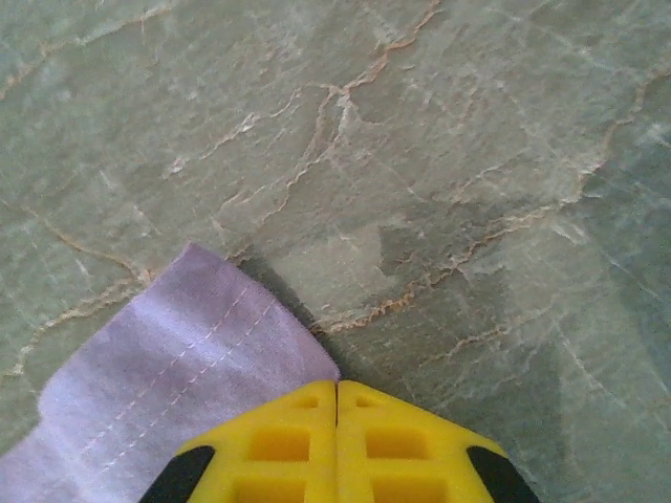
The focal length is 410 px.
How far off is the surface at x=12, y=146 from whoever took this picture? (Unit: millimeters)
115 mm.
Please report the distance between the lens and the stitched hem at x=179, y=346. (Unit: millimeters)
98 mm.
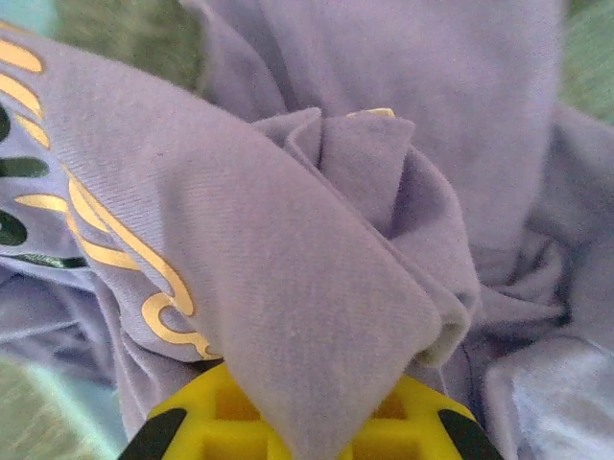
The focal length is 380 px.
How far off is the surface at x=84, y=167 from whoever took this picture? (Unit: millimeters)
71 mm.
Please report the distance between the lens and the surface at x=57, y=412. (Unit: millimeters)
210 mm.
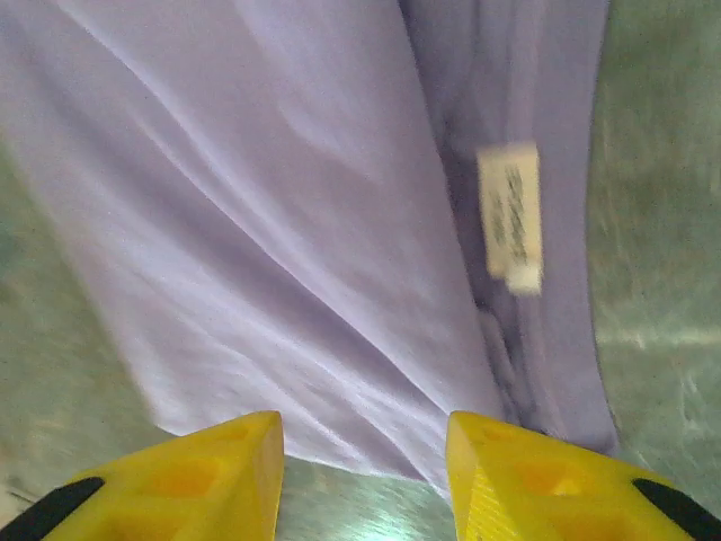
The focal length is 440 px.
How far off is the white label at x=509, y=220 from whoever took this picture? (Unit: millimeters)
135 mm.
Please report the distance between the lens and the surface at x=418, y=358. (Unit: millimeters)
136 mm.
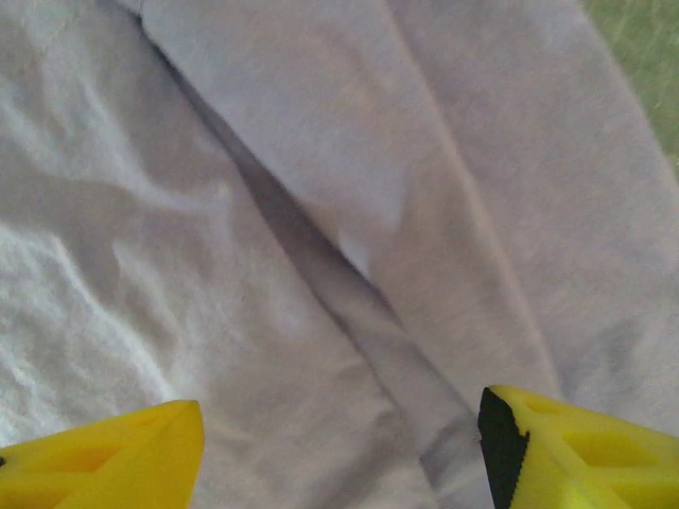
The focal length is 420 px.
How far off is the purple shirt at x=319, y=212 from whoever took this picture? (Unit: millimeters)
122 mm.
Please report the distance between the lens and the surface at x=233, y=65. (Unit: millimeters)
109 mm.
